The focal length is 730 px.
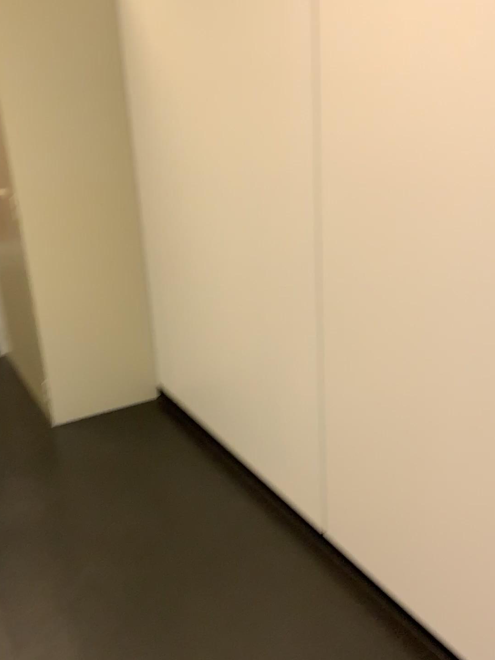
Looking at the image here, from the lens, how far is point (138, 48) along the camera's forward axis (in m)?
2.75

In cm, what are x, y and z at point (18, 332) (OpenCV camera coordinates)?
(-108, 1, 342)

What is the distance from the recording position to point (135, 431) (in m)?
3.08

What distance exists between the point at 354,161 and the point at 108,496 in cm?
152

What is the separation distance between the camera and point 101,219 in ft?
9.91

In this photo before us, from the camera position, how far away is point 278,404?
2.36 metres

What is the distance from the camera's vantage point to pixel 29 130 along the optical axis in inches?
110

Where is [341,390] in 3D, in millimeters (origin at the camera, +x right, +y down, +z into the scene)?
(255, 166, 2005)

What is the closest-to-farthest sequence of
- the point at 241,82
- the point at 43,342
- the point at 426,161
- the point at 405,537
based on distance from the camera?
the point at 426,161 < the point at 405,537 < the point at 241,82 < the point at 43,342

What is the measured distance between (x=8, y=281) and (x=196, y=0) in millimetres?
1751

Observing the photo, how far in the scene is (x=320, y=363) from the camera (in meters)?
2.07

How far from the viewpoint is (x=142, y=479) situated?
8.89 feet

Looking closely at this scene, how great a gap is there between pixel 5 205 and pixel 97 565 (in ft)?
5.66

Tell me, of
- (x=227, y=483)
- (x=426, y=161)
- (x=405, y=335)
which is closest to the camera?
(x=426, y=161)

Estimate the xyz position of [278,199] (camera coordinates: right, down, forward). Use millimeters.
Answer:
(90, -373, 2081)

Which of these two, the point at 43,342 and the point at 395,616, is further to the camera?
the point at 43,342

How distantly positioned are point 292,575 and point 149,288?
4.84 feet

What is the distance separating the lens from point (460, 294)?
4.97 feet

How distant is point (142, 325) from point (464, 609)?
6.43ft

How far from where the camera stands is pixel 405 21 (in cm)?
148

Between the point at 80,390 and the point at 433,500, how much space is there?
1.88 meters

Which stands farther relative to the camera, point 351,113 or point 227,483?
point 227,483

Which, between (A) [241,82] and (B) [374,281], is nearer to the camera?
(B) [374,281]
